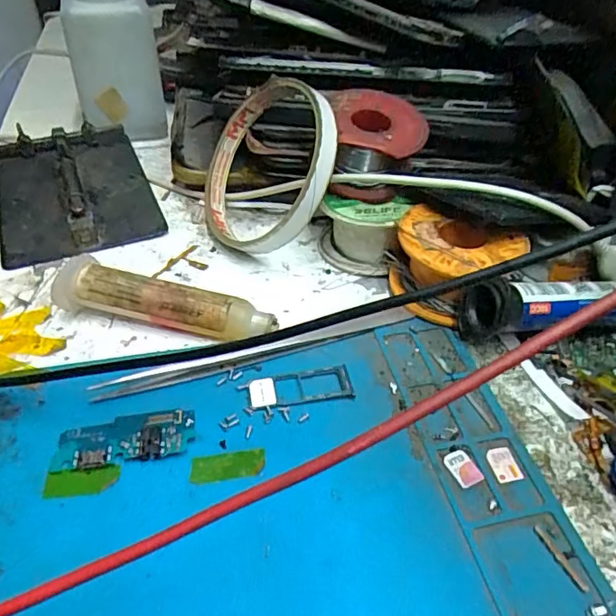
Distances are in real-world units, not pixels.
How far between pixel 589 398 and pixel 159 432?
0.16m

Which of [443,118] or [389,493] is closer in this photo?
[389,493]

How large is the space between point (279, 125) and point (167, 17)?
0.40m

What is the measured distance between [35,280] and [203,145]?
0.404ft

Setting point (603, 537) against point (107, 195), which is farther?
point (107, 195)

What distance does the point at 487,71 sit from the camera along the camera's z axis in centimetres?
25.6

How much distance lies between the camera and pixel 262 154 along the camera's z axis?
274mm

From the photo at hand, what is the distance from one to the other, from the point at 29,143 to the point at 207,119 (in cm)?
11.1

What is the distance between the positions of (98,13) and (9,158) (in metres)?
0.10

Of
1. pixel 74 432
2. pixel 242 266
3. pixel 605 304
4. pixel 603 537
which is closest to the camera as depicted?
pixel 605 304

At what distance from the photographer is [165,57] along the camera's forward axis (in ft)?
1.29

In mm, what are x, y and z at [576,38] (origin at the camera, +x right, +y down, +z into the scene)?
(123, -124, 246)

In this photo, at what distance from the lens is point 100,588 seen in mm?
148

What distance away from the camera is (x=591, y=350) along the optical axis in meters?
0.22

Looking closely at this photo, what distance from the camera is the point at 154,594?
148 millimetres

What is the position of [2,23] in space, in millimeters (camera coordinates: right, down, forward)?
(-653, -609, 1146)

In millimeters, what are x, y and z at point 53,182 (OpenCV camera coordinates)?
(-147, -73, 309)

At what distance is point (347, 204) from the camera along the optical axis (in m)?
0.25

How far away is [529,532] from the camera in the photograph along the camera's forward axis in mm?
162

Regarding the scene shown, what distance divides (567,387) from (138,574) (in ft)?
0.53

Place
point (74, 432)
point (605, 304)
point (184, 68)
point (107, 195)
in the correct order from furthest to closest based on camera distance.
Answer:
point (184, 68) → point (107, 195) → point (74, 432) → point (605, 304)

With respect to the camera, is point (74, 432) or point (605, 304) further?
point (74, 432)

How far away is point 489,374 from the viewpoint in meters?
0.12
